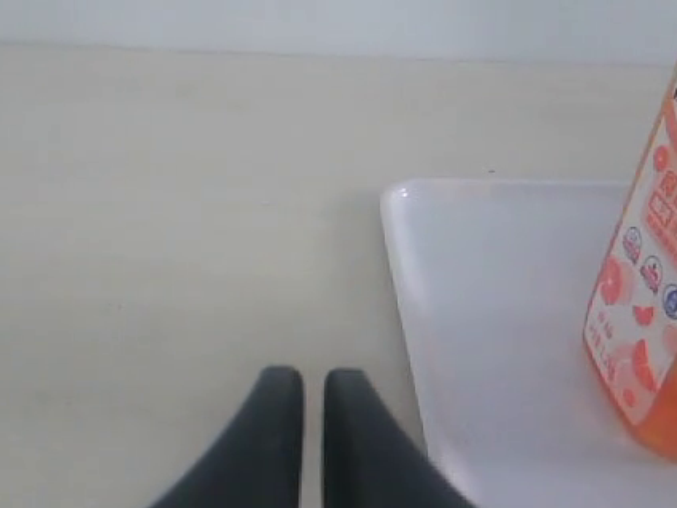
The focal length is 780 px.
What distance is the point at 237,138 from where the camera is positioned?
53.6 cm

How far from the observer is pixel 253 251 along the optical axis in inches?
17.00

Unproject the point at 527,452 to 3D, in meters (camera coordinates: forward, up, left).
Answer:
(0.330, -0.082, -0.078)

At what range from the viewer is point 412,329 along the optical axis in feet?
1.264

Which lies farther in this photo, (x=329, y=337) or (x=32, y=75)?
(x=32, y=75)

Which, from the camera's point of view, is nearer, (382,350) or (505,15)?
(382,350)

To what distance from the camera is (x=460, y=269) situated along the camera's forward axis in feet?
1.397

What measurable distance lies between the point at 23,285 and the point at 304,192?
0.561ft

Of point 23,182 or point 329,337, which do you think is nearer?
point 329,337

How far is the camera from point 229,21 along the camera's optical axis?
64.1 centimetres

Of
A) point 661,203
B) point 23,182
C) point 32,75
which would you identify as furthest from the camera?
point 32,75

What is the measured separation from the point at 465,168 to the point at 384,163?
53 mm

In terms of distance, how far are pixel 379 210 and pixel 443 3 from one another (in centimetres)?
25.3

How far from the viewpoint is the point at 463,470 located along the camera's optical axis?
0.320 m

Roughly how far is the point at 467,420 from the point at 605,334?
0.076 m

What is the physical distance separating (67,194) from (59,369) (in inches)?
5.84

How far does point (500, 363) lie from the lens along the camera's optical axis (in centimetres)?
36.9

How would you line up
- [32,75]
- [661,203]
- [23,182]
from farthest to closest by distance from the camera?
[32,75]
[23,182]
[661,203]

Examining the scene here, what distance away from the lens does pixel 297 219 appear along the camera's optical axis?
458 mm

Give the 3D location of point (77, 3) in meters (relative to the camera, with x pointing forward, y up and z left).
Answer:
(0.624, 0.199, 0.208)

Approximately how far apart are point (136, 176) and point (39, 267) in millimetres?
100

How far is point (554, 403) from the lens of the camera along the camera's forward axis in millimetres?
352

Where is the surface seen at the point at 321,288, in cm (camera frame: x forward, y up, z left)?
(40.8, -1.8, 0.9)
